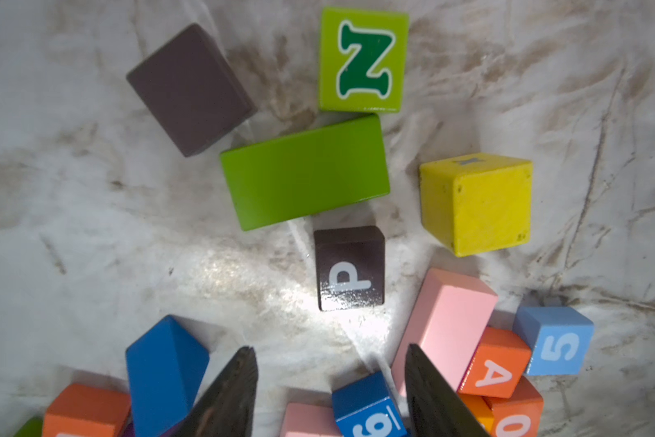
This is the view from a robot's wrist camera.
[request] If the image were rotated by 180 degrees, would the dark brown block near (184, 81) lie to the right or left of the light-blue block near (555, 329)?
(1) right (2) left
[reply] (1)
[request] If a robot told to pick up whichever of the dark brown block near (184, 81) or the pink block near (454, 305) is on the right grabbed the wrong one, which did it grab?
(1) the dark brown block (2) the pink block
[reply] (1)
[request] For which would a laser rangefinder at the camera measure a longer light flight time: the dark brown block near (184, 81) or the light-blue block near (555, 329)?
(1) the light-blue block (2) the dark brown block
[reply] (1)
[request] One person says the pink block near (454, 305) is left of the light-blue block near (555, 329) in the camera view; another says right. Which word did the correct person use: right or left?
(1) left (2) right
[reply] (1)
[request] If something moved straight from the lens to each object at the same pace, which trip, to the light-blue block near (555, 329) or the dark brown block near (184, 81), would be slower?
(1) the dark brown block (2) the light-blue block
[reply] (2)
